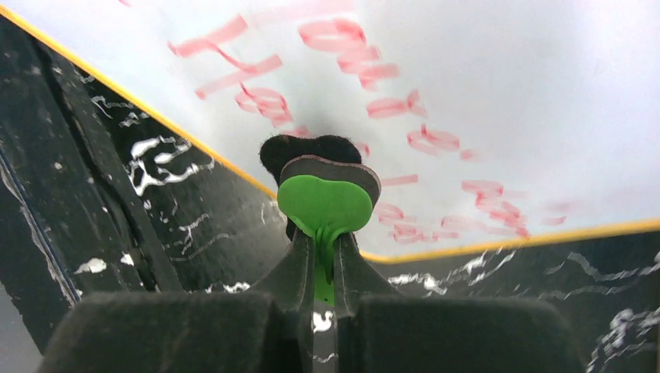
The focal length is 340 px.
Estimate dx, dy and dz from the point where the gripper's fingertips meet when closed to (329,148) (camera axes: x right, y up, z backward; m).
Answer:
(0.008, 0.032, 0.028)

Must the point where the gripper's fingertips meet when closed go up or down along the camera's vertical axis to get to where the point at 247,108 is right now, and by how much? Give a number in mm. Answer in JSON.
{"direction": "up", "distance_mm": 59}

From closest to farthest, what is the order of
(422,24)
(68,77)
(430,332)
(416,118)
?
(430,332) < (422,24) < (416,118) < (68,77)

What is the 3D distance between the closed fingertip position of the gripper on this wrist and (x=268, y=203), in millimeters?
134

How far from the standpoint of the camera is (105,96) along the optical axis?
270mm

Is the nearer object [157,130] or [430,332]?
[430,332]

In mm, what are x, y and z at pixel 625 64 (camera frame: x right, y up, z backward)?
(103, 44, -117)

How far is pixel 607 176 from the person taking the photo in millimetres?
157

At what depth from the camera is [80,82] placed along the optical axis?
0.270m

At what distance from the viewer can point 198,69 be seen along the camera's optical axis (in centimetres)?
15.6

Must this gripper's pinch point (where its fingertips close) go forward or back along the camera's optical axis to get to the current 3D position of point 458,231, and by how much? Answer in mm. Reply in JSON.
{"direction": "forward", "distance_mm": 66}

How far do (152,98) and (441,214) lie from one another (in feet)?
0.587

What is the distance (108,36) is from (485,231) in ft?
0.745

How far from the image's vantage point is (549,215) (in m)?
0.185

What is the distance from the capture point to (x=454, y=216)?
20.8cm

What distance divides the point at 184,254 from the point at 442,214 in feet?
0.700

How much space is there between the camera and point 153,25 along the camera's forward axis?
0.143 m

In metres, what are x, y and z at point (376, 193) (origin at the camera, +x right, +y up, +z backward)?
(0.017, -0.001, -0.123)

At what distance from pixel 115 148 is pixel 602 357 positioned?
444 millimetres

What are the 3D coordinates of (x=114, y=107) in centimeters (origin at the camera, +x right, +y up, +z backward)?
(-17.5, 6.7, -27.1)

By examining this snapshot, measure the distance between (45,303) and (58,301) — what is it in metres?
0.013

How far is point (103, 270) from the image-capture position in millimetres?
295

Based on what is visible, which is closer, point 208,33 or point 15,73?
point 208,33

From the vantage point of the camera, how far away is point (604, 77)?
0.122m

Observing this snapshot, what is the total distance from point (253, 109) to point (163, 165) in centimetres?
14.7

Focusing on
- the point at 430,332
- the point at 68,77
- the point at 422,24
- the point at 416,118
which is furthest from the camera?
the point at 68,77
